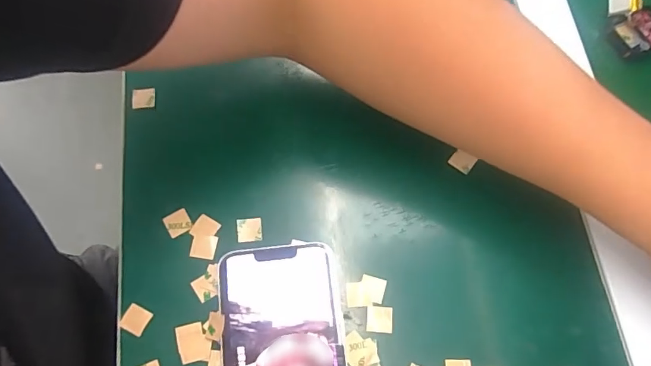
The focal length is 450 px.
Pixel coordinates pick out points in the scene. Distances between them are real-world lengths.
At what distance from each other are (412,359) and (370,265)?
6.2 cm

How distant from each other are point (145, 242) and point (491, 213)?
0.741 feet

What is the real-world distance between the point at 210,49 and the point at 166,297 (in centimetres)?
14.7

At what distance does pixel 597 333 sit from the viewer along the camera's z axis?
0.846ft

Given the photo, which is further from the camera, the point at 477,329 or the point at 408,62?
the point at 477,329

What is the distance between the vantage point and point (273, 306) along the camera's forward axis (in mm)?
261

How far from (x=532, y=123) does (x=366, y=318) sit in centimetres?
14.2

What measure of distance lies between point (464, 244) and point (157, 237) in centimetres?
19.8

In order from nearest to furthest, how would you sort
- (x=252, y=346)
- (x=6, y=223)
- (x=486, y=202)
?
(x=6, y=223) → (x=252, y=346) → (x=486, y=202)

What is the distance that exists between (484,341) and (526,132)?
126 mm

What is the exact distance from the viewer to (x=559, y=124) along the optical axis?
0.219 metres

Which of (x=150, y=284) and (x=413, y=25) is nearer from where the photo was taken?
(x=413, y=25)

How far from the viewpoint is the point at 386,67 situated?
23.9cm

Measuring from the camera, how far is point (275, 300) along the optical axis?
26.2cm

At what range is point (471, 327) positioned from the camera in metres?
0.266

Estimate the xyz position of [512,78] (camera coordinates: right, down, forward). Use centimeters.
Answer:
(9.0, -4.9, 21.9)

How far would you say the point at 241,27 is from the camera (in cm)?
22.4

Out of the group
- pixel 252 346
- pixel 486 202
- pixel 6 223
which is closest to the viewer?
pixel 6 223

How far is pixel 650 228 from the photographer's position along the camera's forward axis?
0.225 meters

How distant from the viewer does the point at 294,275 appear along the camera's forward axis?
0.880 ft

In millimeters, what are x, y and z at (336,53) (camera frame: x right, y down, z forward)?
(6, -66, 240)

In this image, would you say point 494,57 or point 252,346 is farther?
point 252,346

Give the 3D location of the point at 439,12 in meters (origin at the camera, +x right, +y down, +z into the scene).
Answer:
(0.053, -0.079, 0.217)
